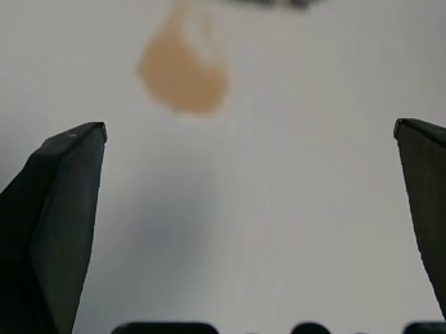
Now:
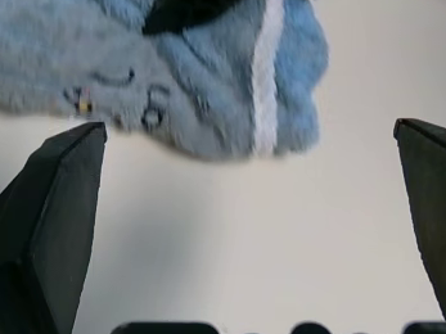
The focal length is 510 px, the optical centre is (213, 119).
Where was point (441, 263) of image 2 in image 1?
on the gripper
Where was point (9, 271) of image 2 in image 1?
on the gripper
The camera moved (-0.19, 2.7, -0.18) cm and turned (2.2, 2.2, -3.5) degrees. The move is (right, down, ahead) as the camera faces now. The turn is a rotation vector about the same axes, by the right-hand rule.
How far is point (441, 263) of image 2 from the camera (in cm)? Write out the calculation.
Match in image 1: it moves with the camera, so can't triangulate
Depth by eye ≈ 9.8 cm
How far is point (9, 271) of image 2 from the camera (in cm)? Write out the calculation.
Match in image 1: it moves with the camera, so can't triangulate
Depth by eye ≈ 7.9 cm
